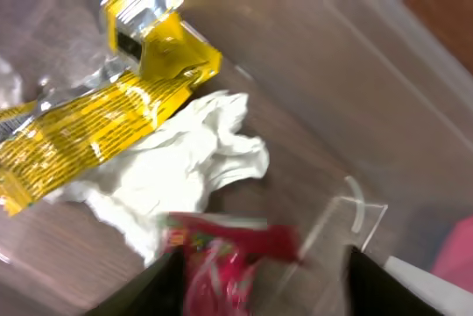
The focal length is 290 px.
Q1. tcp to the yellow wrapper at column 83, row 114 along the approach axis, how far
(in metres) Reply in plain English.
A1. Counting only the direction the gripper points, the yellow wrapper at column 83, row 114 is ahead of the jaw tips by 0.050 metres.

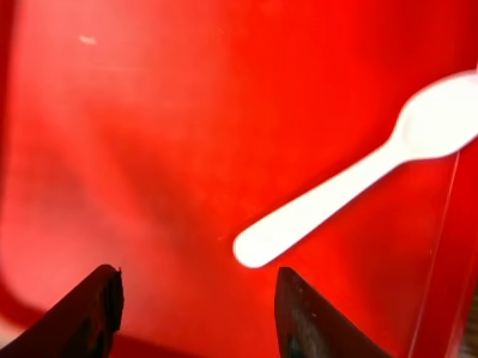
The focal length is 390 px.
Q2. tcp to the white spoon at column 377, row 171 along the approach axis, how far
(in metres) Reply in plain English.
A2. Counting only the direction the gripper points, the white spoon at column 377, row 171 is ahead of the jaw tips by 0.109 metres.

